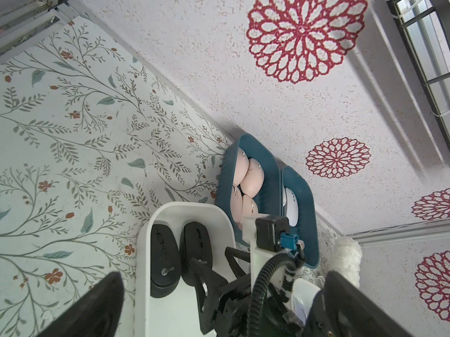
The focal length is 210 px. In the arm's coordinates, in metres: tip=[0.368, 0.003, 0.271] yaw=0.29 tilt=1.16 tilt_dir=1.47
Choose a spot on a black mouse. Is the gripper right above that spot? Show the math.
Black mouse: at (164, 248)
Spot straight below the gripper: (86, 291)
Offset right in the image ≈ 0.083 m
Offset up in the image ≈ 0.055 m
Image right, in the arm's axes = (cos(yaw), sin(yaw)) = (cos(0.29), sin(0.29)) = (0.958, 0.286)
Image up, in the arm's axes = (-sin(yaw), cos(yaw)) = (-0.286, 0.958)
Move = offset right * image right + offset up * image up = 0.083 * (0.958, 0.286) + 0.055 * (-0.286, 0.958) = (0.064, 0.076) m
Target = tip + move = (0.368, 0.003) + (0.064, 0.076) = (0.432, 0.079) m
Length of the move = sqrt(0.064^2 + 0.076^2) = 0.099 m
Lined up (within 0.02 m)? 0.099 >= 0.02, so no
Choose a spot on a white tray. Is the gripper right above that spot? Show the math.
White tray: at (166, 321)
Spot straight below the gripper: (86, 291)
Offset right in the image ≈ 0.116 m
Offset up in the image ≈ -0.034 m
Image right, in the arm's axes = (cos(yaw), sin(yaw)) = (cos(0.29), sin(0.29)) = (0.958, 0.286)
Image up, in the arm's axes = (-sin(yaw), cos(yaw)) = (-0.286, 0.958)
Move = offset right * image right + offset up * image up = 0.116 * (0.958, 0.286) + (-0.034) * (-0.286, 0.958) = (0.121, 0.001) m
Target = tip + move = (0.368, 0.003) + (0.121, 0.001) = (0.489, 0.004) m
Length of the move = sqrt(0.121^2 + 0.001^2) = 0.121 m
Lined up (within 0.02 m)? 0.121 >= 0.02, so no
